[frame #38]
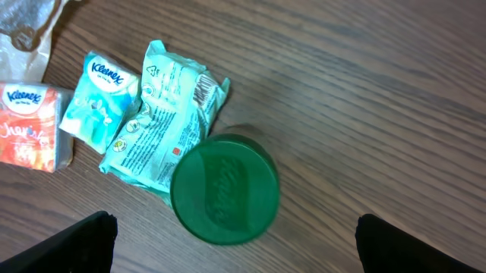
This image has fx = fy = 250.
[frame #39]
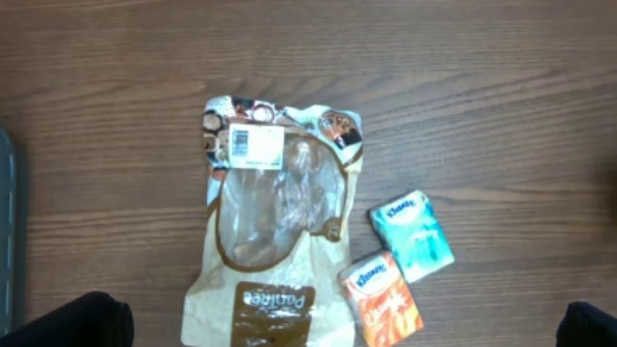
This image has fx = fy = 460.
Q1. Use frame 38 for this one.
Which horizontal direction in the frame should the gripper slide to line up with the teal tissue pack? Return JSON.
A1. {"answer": "left"}

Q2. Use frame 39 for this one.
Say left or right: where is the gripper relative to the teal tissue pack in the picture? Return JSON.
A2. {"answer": "left"}

